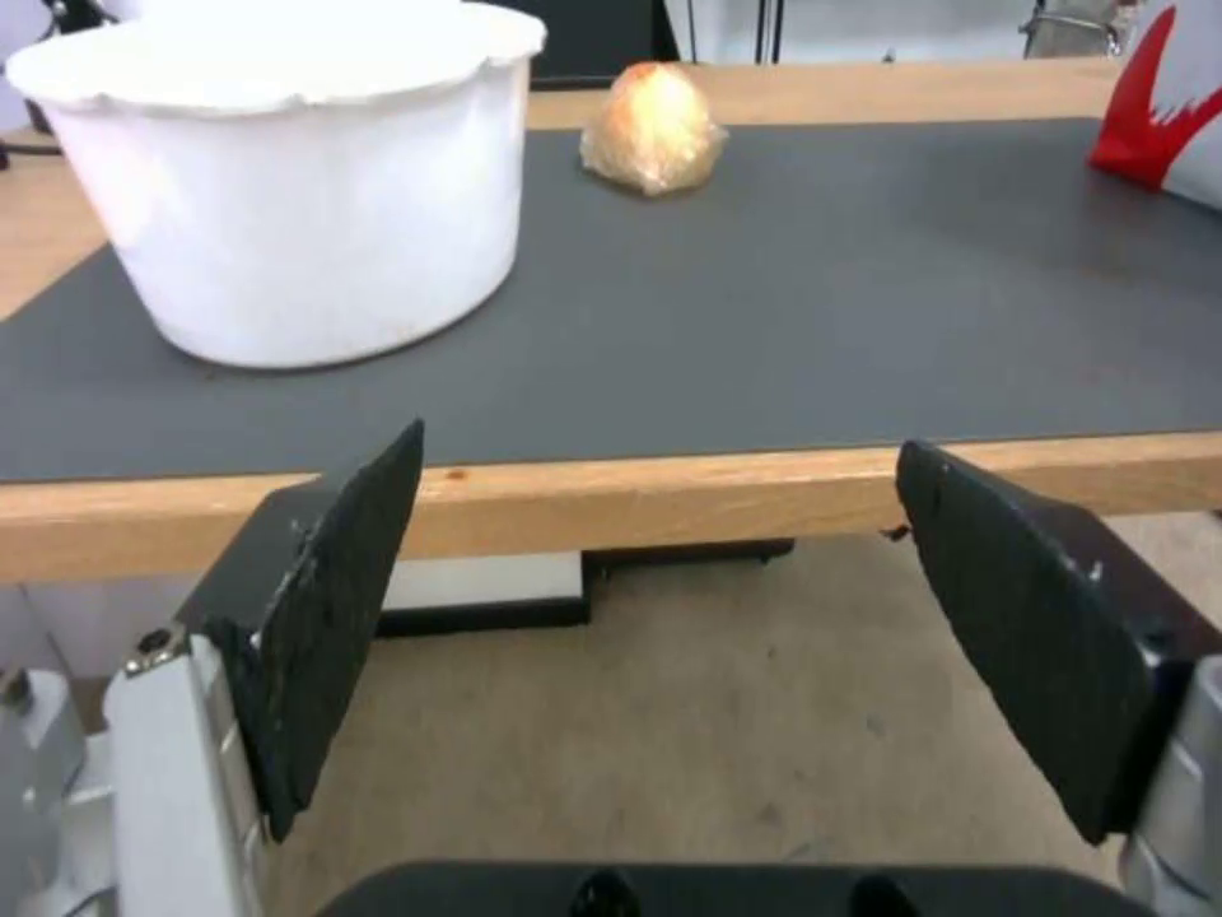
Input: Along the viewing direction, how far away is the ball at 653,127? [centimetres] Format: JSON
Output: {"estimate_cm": 41.8}
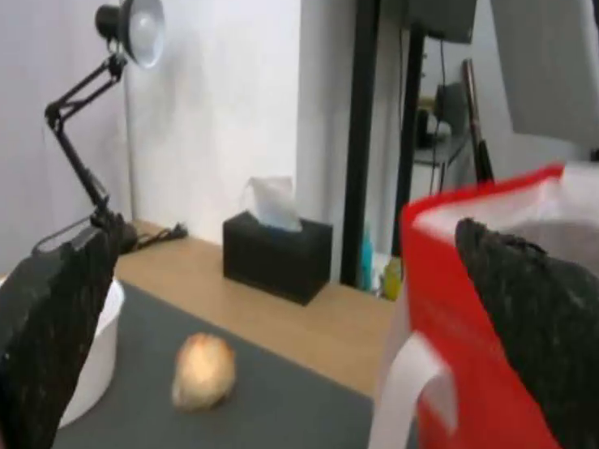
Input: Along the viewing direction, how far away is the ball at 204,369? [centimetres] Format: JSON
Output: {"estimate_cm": 52.2}
